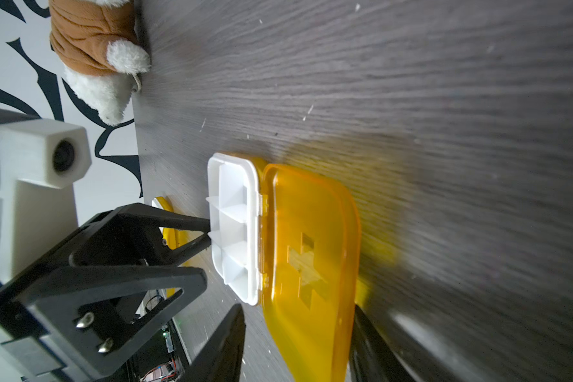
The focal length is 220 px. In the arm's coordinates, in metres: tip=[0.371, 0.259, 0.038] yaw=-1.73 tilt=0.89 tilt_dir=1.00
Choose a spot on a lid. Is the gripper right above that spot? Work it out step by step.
Lid: at (312, 245)
Going straight down, the gripper lands at: (337, 291)
Error right in the picture ≈ -0.004 m
Error up in the picture ≈ 0.026 m
Picture right, in the arm's axes = (cos(yaw), sin(yaw)) = (cos(-1.73), sin(-1.73)) = (-0.159, -0.987)
Picture up, in the arm's axes = (-sin(yaw), cos(yaw)) = (0.987, -0.159)
Move = error right × picture right + error up × picture up = -0.004 × (-0.159, -0.987) + 0.026 × (0.987, -0.159) = (0.026, 0.000) m
Target = tip + move = (0.371, 0.259) + (0.026, 0.000) = (0.397, 0.259) m
Length of the move = √(0.026² + 0.000²) = 0.026 m
Lined up (within 0.02 m)? 0.026 ≥ 0.02, so no
